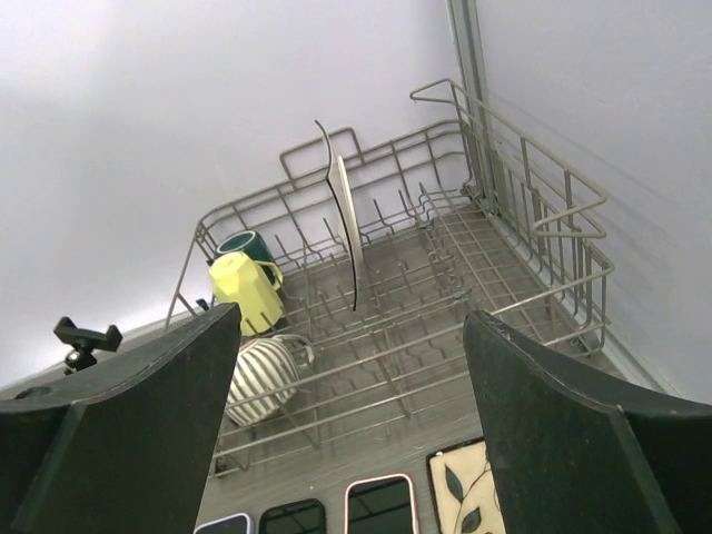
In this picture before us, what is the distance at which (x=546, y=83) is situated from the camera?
500 millimetres

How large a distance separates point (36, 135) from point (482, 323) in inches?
30.08

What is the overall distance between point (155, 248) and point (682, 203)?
77.4cm

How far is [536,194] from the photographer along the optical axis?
1.604ft

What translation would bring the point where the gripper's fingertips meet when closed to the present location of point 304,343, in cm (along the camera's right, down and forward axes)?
(-6.6, 8.1, 41.2)

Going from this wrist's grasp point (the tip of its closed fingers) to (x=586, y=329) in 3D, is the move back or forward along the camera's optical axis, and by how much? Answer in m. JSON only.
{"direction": "forward", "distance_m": 0.286}

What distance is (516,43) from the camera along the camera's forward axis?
534mm

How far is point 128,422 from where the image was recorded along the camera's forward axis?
7.9 centimetres

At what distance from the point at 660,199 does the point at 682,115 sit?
8.0cm

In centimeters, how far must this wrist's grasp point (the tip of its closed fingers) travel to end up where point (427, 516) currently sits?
37.1

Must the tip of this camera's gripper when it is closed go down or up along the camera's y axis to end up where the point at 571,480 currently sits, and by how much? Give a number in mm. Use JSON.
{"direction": "down", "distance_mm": 19}

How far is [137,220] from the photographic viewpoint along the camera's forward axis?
2.479ft

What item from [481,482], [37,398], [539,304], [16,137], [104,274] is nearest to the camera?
[37,398]

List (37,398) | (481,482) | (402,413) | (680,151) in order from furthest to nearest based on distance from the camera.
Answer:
(402,413)
(481,482)
(680,151)
(37,398)

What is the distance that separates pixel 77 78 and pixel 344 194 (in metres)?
0.429

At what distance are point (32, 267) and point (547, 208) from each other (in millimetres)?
844

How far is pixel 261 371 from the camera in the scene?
48.0cm

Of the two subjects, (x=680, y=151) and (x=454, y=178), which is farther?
(x=454, y=178)

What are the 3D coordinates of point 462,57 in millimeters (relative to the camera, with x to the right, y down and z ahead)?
(162, -324, 671)

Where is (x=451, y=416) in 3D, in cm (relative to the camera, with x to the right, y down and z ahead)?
(10.9, 17.5, 50.7)

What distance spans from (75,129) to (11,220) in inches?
8.08

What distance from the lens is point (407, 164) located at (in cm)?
77.7

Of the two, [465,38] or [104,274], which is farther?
[104,274]

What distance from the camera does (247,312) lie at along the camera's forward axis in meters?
0.632

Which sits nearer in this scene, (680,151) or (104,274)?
(680,151)

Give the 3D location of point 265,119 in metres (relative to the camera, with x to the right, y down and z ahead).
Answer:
(-0.148, -0.236, 0.697)

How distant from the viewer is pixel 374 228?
2.718 feet
